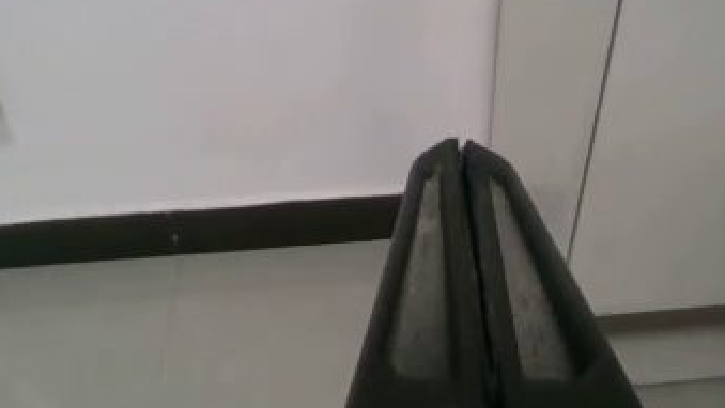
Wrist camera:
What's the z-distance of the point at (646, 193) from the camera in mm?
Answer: About 501 mm.
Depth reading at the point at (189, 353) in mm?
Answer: About 732 mm.
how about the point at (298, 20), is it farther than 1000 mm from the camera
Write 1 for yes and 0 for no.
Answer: 0
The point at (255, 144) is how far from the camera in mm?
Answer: About 728 mm.
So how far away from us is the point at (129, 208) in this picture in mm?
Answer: About 763 mm.
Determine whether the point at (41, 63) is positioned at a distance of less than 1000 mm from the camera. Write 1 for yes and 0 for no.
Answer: 1
